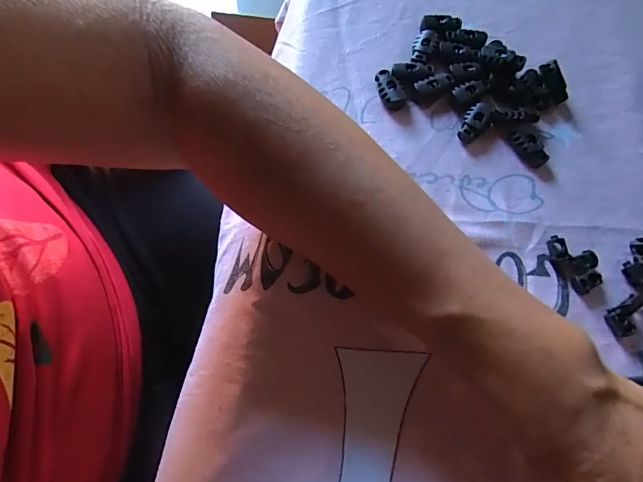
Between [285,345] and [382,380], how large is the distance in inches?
2.08

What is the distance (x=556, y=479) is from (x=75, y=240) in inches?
10.68

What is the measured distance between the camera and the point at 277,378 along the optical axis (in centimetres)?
19.6

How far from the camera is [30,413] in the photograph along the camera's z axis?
175 mm

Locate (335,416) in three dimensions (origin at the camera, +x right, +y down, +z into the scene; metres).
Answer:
(0.007, 0.086, 0.192)

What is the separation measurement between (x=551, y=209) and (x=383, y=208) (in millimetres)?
144

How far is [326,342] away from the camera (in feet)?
0.672

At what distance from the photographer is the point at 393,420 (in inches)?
7.60

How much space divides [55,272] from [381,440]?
0.627ft

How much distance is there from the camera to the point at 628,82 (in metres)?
0.278

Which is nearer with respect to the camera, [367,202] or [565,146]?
[367,202]

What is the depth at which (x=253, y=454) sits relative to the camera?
0.604ft

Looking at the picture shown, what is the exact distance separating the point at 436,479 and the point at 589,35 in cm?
32.3

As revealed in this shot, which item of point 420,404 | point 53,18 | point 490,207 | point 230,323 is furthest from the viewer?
point 490,207

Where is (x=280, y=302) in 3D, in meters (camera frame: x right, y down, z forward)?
(-0.022, 0.033, 0.211)

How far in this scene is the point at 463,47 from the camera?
0.276 metres

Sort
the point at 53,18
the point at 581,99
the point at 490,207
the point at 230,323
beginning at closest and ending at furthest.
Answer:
the point at 53,18, the point at 230,323, the point at 490,207, the point at 581,99

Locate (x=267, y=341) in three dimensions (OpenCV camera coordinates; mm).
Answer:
(-28, 52, 203)

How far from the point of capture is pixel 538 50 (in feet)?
0.948

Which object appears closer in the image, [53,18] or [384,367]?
[53,18]

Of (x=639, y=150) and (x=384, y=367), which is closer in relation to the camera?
(x=384, y=367)

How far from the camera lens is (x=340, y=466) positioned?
18.5 centimetres
